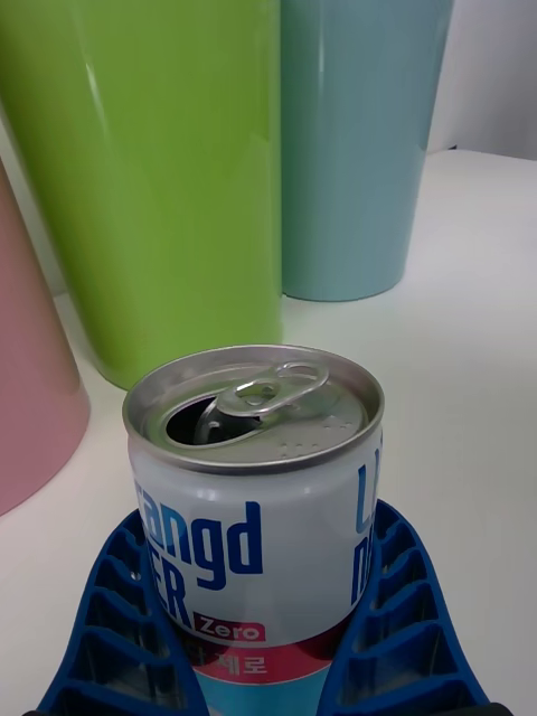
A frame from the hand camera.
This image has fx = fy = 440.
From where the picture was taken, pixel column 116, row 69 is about 18.0 centimeters away.
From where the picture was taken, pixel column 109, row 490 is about 24.1 centimeters away.
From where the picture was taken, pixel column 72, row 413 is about 25.9 centimeters away.
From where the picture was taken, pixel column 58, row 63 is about 17.9 centimeters away.
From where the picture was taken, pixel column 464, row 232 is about 48.7 centimeters away.
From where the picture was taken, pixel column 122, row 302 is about 25.6 centimeters away.
